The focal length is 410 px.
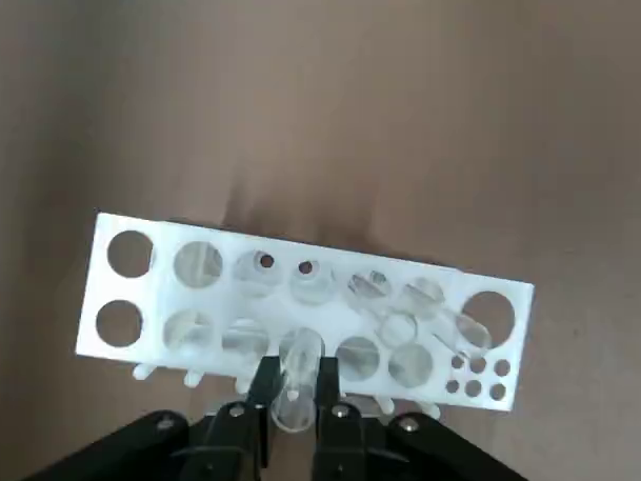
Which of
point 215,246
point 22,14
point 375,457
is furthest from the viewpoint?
point 22,14

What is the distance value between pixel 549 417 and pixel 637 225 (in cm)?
16.5

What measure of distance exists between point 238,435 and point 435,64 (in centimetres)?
28.9

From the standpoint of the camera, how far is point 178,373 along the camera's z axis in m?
0.290

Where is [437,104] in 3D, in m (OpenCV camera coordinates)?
(0.086, -0.100, 0.302)

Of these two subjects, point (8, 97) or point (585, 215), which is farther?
point (585, 215)

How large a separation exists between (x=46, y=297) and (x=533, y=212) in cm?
35.9

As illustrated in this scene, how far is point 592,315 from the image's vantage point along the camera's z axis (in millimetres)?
315

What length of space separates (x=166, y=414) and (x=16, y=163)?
26.0 centimetres

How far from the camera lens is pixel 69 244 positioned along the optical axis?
0.283 meters

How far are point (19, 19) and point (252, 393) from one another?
310mm

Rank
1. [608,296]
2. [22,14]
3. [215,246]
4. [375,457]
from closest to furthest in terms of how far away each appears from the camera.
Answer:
[375,457]
[215,246]
[22,14]
[608,296]

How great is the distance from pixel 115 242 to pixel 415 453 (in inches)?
9.97

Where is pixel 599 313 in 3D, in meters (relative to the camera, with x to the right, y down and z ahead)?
(0.218, 0.057, 0.315)

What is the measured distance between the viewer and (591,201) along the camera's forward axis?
12.30 inches

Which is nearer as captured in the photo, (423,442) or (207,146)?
(423,442)

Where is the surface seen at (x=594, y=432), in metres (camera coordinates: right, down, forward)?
(0.217, 0.152, 0.317)

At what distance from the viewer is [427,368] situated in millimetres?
208

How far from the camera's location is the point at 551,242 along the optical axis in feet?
1.019

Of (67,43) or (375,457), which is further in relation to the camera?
(67,43)

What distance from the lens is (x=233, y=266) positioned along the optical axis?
7.96 inches

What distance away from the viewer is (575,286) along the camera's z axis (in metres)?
0.313

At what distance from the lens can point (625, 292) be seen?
1.038ft
